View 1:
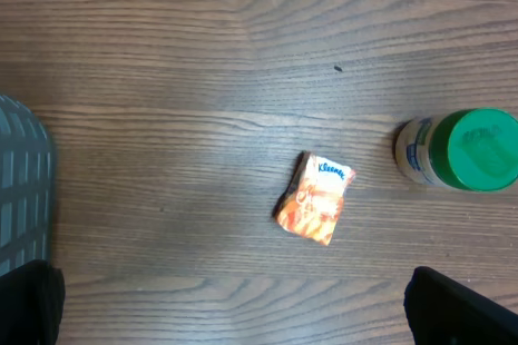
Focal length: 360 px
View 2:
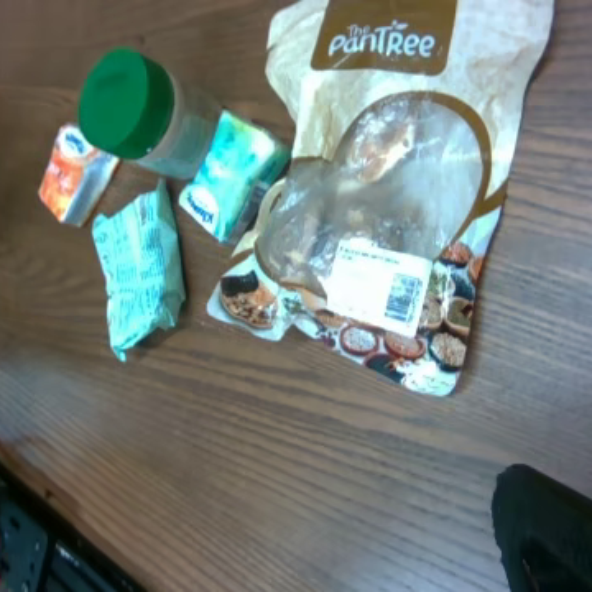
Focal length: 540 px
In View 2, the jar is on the left.
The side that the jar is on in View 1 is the right.
